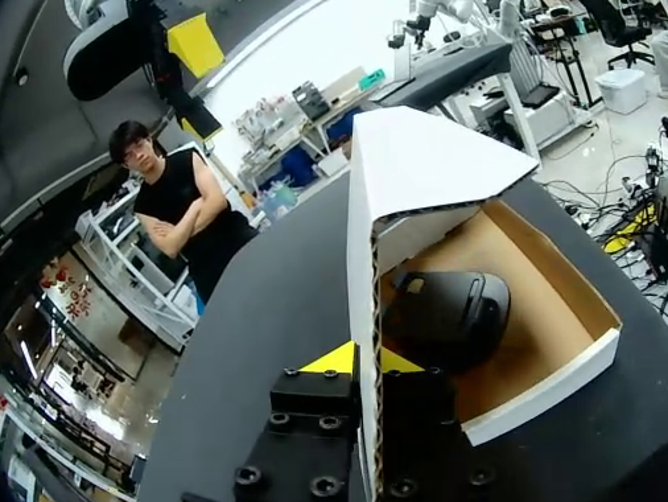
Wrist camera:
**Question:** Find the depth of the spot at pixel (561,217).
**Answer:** 17.2 cm

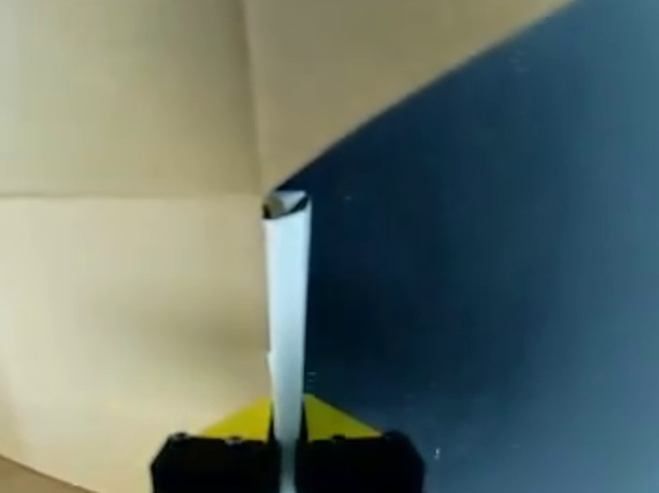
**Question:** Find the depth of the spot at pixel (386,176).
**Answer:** 11.4 cm

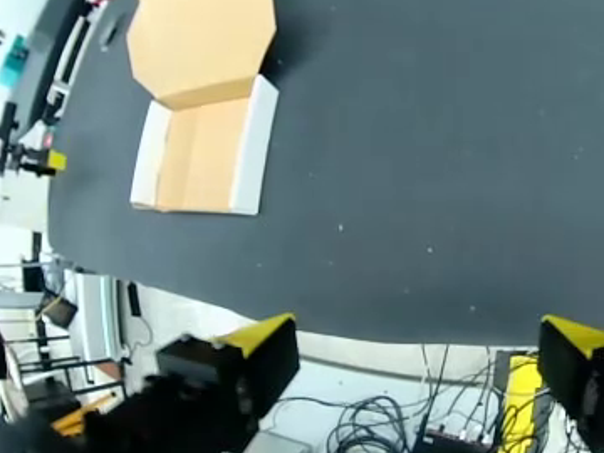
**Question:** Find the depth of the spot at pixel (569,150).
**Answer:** 22.9 cm

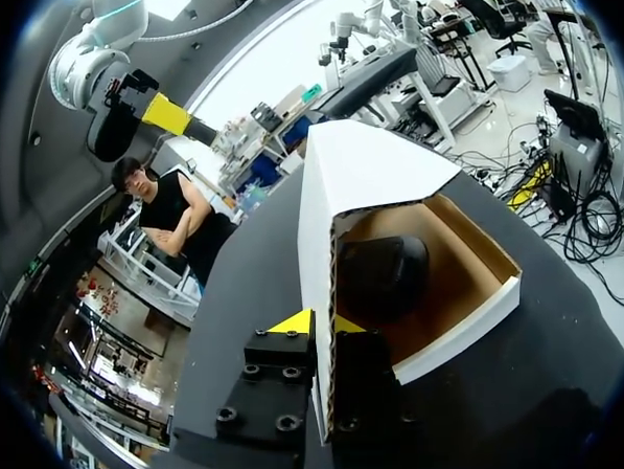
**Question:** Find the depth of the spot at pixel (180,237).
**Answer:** 108.9 cm

